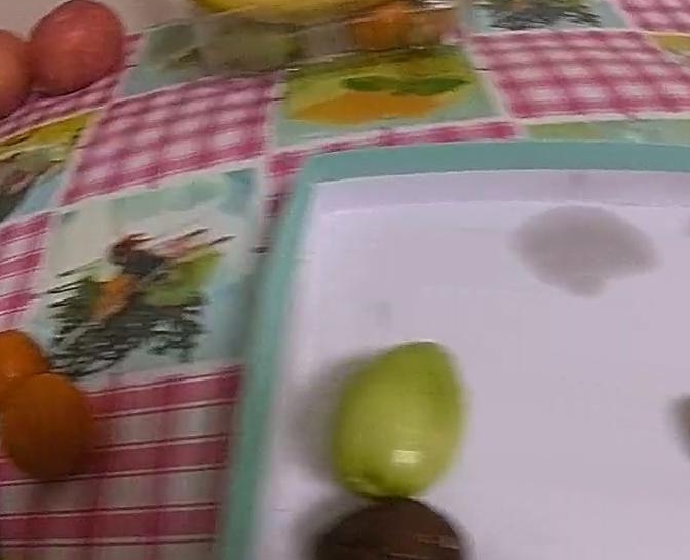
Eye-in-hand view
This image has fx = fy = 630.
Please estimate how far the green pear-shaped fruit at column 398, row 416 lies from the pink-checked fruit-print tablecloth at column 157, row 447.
About 10.0 cm
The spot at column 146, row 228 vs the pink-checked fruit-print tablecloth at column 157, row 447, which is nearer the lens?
The pink-checked fruit-print tablecloth at column 157, row 447
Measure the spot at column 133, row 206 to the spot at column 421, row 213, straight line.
About 14.7 cm
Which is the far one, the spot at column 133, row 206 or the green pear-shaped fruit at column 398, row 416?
The spot at column 133, row 206
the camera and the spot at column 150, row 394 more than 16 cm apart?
Yes
